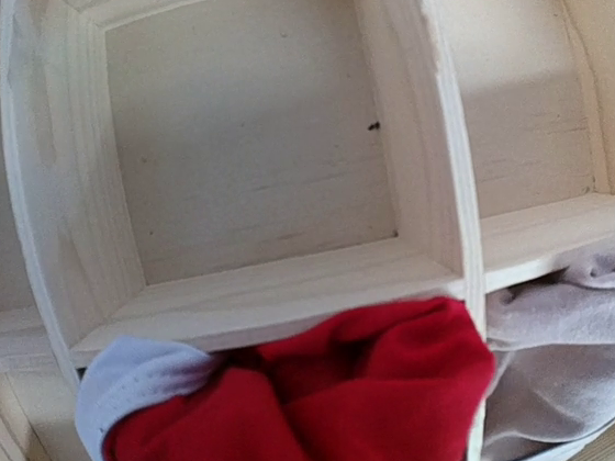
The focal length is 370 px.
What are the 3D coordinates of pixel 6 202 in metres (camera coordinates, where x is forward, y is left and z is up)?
(0.102, 0.108, 0.010)

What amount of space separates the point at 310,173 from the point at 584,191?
0.329ft

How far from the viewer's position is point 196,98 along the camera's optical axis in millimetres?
100

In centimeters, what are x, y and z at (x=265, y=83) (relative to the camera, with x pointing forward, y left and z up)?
(10.0, 1.2, 4.2)

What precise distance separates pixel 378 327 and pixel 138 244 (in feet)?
0.26

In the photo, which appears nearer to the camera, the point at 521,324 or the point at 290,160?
the point at 521,324

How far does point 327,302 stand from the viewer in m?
0.07

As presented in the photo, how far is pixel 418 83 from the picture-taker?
0.07m

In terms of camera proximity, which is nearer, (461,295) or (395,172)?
(461,295)

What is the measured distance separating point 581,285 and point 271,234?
0.08 m

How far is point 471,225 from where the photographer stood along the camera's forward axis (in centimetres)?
6.1

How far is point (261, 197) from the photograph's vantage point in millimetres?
105

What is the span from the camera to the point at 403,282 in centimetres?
6.9

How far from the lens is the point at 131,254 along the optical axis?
0.332ft

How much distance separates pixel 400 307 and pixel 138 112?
91 mm

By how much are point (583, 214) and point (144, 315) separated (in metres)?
0.12

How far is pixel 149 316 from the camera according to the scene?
3.07 inches

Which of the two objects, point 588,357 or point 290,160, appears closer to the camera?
point 588,357

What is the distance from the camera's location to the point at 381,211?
4.19 inches

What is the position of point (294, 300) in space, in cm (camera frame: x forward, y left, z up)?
(7.2, 0.3, -1.4)

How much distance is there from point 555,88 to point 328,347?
0.12m
